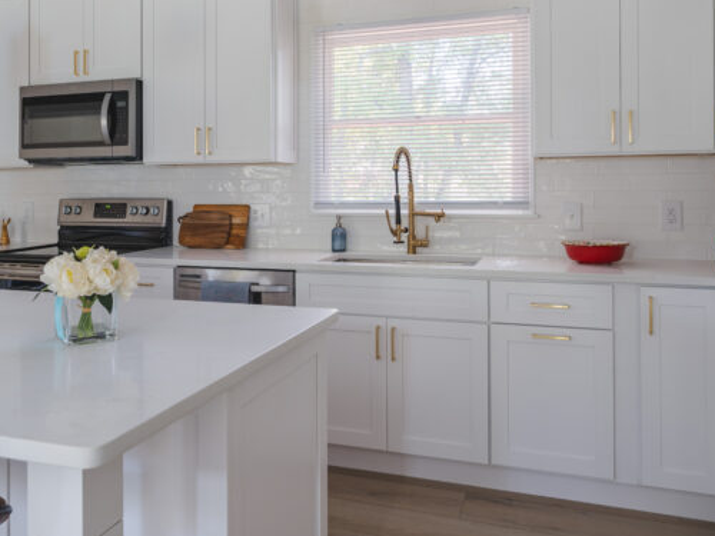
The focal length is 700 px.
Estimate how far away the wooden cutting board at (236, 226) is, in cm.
389.3
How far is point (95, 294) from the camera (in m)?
1.44
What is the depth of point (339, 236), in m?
3.64
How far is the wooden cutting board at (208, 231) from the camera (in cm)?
390.8
